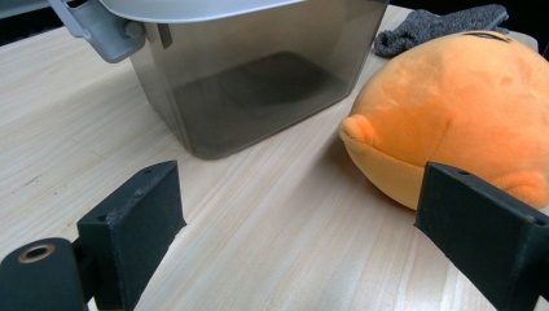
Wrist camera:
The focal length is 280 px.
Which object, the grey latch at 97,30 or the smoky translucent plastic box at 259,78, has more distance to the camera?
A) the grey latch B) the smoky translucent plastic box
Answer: B
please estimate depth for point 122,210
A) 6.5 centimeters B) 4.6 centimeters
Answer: A
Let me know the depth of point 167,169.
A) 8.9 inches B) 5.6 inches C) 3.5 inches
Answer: C
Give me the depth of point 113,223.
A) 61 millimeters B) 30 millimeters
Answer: A
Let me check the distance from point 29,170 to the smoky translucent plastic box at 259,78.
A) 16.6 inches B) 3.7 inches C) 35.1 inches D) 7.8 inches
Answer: D
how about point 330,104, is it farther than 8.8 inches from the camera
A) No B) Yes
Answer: B
